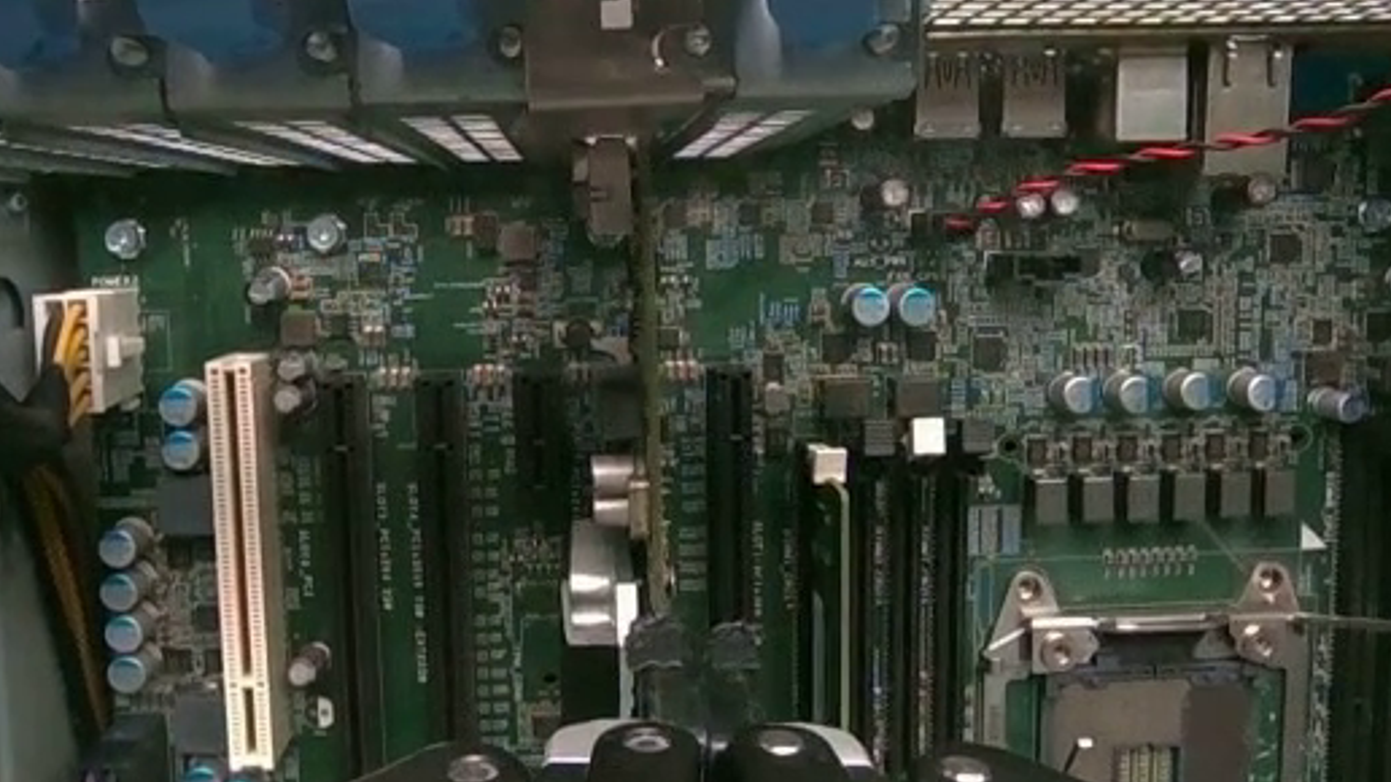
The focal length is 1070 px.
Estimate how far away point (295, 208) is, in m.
0.223
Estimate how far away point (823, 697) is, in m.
0.227
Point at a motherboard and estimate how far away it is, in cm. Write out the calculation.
Position in the image: (505, 457)
Opposite edges: (102, 465), (1344, 486)
Apparent size = √((1344 - 102)² + (486 - 465)²) = 1242 px
True size ≈ 27.6 cm
Depth = focal length × true size / apparent size = 1070 × 27.6 / 1242 = 23.8 cm
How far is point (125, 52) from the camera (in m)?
0.112
